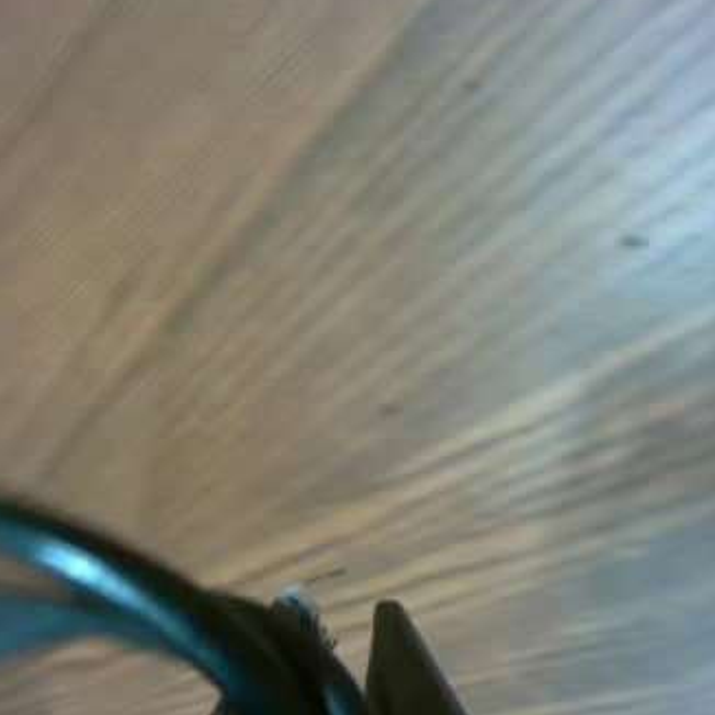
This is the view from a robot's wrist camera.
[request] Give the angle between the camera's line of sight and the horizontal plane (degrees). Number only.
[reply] 60
